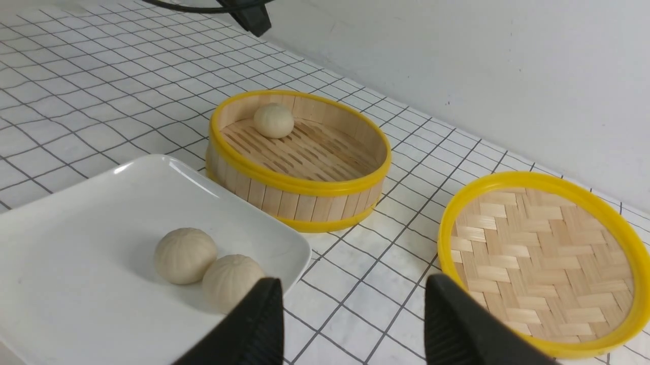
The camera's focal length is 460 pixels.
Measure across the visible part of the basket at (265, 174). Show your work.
Real span ≈ 22.4 cm
Edge pixels: (217, 108), (377, 199)
Span in the image = √((377 - 217)² + (199 - 108)²) = 184 px
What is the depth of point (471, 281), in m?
0.47
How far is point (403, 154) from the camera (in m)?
0.70
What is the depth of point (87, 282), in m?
0.39
